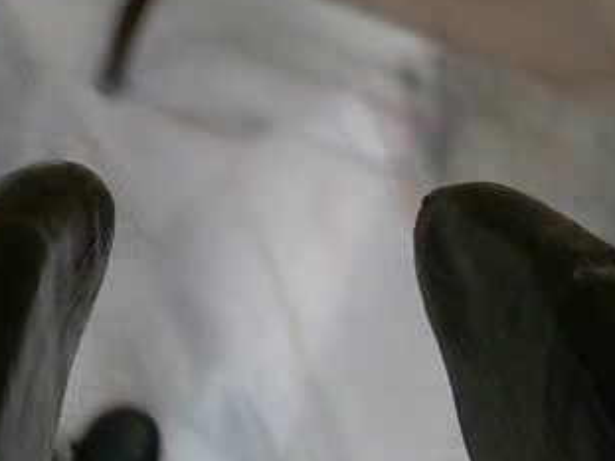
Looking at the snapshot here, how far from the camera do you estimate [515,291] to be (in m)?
0.08

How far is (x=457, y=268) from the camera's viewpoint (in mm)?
95

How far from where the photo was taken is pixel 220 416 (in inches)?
25.53

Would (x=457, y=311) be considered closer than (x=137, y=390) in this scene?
Yes

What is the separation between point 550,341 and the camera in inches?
2.91

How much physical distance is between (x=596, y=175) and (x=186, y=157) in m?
0.35

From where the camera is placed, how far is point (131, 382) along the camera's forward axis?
2.085ft

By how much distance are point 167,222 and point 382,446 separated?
0.25m

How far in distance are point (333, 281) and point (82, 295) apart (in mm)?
579

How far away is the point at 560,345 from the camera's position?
72 millimetres

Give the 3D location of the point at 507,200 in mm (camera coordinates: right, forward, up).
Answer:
(22, 93, 3)

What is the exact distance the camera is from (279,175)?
2.171 feet

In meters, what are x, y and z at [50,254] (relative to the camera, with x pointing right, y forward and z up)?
(-0.024, 0.073, -0.002)

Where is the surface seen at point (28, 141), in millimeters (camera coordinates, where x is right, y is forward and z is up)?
(-228, 622, 72)

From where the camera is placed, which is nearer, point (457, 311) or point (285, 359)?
point (457, 311)

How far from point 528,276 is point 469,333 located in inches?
0.62

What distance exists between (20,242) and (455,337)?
0.05 meters

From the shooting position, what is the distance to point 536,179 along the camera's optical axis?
70.0cm

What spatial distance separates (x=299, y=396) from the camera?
66.1cm

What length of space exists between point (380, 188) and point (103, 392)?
0.28m

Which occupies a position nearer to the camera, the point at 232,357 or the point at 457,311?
the point at 457,311
